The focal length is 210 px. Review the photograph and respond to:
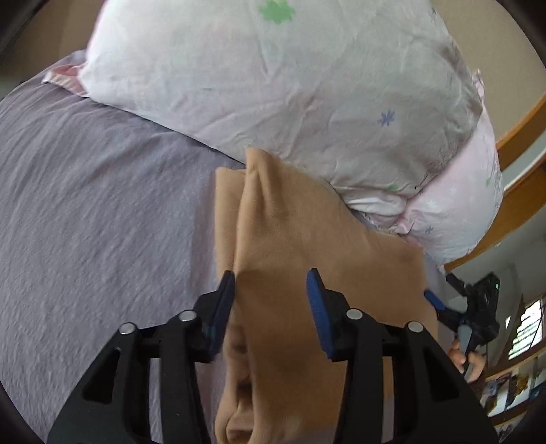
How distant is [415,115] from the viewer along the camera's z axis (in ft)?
0.528

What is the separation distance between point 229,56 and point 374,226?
0.318m

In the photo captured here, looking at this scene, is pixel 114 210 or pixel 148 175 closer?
pixel 114 210

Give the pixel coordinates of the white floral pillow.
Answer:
[290,85]

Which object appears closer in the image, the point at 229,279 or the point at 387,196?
the point at 229,279

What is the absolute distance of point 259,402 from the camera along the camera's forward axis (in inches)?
3.52

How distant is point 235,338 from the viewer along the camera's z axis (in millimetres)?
111

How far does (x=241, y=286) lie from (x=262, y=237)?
0.133 feet

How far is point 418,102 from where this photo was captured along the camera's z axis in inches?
5.83

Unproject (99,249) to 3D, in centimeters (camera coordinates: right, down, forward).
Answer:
(-10.5, 1.6, 9.6)

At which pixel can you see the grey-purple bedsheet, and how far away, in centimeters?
[102,212], 10.5 centimeters

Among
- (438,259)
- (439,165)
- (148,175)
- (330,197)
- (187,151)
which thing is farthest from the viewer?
(438,259)

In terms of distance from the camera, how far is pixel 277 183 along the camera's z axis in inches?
6.87

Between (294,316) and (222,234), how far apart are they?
76mm

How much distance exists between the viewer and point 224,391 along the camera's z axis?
0.097 meters

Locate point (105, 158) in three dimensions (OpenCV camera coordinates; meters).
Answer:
(-0.125, -0.048, 0.117)

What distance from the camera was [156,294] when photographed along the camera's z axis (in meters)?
0.107

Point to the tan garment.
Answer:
(307, 239)

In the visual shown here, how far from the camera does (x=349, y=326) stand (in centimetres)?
7.2

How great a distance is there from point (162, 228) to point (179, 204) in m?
0.025
